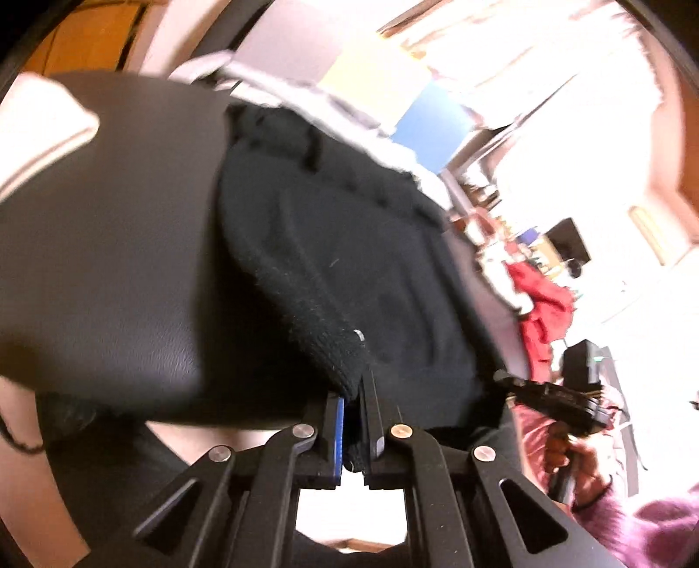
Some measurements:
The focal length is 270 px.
The surface at [207, 149] or the surface at [201, 366]: which one is nearer the camera?

The surface at [201, 366].

Give me the range from the camera to the surface at [490, 497]. In inches, please.

Approx. 1.8 in.

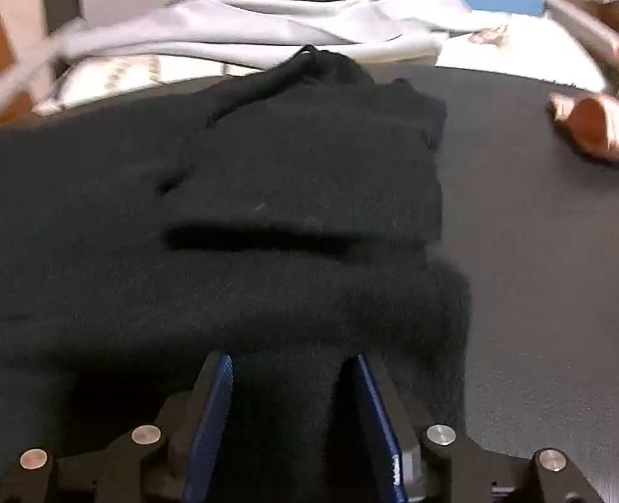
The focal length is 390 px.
The surface at [517, 271] or the surface at [475, 0]: which one is nearer the camera?

The surface at [517, 271].

Give me the range from the camera to the surface at [533, 286]. In inches, please.

Approx. 6.6 in.

